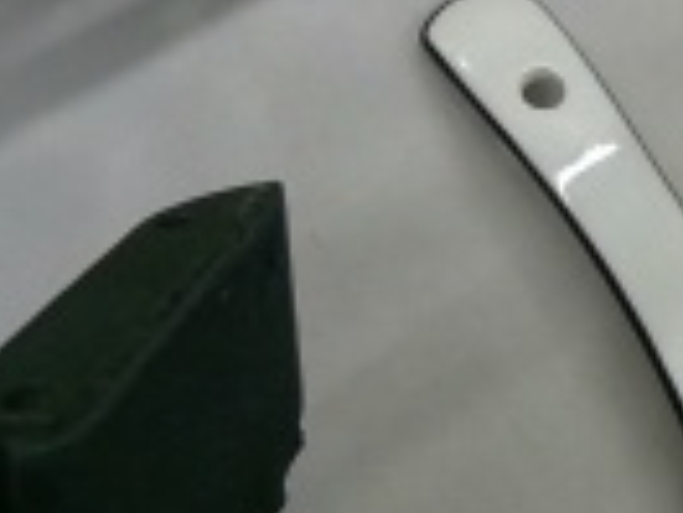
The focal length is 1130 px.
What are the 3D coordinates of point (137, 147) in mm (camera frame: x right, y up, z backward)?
(-25, 14, -154)

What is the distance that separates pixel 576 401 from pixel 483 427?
0.51 inches

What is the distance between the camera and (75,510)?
7.0cm

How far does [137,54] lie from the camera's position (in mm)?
157

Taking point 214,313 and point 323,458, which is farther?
point 323,458

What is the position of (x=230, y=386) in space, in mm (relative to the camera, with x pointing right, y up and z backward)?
(-8, -9, -89)

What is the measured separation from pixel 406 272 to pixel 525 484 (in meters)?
0.03

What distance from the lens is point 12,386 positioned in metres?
0.07

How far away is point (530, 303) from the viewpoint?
0.15 metres

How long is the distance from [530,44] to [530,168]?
1.9 centimetres

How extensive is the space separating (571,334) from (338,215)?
0.115 ft

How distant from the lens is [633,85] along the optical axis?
0.521 feet

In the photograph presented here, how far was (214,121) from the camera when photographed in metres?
0.15

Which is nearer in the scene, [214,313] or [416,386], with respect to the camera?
[214,313]

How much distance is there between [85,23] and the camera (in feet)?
0.52

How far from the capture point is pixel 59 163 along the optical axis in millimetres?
154

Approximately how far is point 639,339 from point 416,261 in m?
0.03

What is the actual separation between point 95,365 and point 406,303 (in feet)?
0.26

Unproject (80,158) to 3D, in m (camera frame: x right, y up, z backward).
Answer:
(-0.032, 0.013, -0.154)

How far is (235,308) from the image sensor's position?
0.09 metres
